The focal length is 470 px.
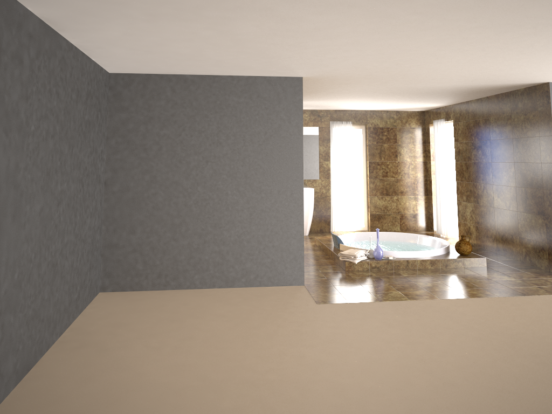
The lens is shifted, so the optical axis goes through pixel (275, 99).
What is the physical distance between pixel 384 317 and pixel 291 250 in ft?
4.69

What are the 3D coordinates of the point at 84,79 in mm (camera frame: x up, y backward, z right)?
(197, -4516, -1858)

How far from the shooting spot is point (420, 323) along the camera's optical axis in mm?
4245

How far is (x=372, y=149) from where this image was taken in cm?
974

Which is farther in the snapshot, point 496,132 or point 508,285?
point 496,132

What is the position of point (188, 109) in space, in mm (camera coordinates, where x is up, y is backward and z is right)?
(-118, -5596, -1052)

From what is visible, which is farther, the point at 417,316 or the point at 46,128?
the point at 417,316

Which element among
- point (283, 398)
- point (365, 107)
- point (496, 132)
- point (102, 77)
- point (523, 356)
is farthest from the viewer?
point (365, 107)

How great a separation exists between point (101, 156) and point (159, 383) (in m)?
2.71

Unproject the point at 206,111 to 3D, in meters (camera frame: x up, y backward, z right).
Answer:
(-0.14, -5.62, -0.84)

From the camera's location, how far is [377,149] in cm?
976

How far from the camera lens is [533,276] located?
593 centimetres

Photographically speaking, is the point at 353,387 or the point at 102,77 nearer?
the point at 353,387

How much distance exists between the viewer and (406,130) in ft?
32.4

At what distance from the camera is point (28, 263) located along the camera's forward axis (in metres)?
3.25

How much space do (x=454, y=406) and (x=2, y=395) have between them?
2769mm

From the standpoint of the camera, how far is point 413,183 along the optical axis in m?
9.75

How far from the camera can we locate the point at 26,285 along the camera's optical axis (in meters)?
3.22

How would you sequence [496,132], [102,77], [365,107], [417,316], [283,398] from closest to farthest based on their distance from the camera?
[283,398]
[417,316]
[102,77]
[496,132]
[365,107]

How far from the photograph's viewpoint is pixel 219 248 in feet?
17.8

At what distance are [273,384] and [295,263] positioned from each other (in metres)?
2.44

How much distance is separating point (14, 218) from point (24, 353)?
38.9 inches

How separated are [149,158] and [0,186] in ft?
8.78
